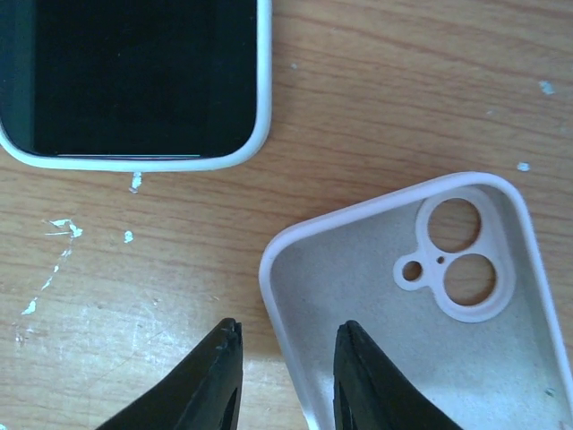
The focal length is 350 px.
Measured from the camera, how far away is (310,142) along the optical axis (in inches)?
4.07

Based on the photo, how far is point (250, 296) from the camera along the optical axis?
10.9 centimetres

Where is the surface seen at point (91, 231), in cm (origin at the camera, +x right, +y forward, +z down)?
(-6.0, 10.7, 0.6)

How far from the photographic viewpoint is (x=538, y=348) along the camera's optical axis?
105mm

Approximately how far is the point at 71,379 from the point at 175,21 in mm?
114

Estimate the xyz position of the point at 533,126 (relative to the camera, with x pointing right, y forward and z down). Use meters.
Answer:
(0.073, 0.102, -0.025)

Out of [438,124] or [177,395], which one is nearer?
[177,395]

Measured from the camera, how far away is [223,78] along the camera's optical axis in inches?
3.54

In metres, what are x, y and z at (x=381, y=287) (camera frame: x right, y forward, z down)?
(0.028, 0.104, 0.022)

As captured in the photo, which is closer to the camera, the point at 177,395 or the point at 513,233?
the point at 177,395

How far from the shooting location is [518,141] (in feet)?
0.336

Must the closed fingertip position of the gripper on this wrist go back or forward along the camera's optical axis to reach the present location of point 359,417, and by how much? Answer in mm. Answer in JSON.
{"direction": "back", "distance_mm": 27}

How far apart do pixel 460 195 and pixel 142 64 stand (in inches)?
3.72

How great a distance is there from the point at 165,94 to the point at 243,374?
0.087 meters

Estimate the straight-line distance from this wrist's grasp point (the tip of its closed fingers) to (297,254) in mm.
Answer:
22

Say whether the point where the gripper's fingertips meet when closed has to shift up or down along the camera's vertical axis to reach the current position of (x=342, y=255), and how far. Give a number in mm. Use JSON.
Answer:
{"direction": "up", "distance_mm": 20}

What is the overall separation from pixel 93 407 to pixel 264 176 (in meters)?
0.095

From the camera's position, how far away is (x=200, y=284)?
10.9 cm

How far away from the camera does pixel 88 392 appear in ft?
0.374

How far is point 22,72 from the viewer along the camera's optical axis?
0.091 metres

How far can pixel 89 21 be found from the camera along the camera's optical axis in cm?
8.9

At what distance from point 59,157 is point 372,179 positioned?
3.44 inches

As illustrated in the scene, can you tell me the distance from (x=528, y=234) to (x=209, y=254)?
0.305 feet

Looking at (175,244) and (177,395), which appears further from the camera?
(175,244)

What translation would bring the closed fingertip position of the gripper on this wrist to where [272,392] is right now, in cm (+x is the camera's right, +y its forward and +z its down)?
(-0.6, 1.7, 2.6)
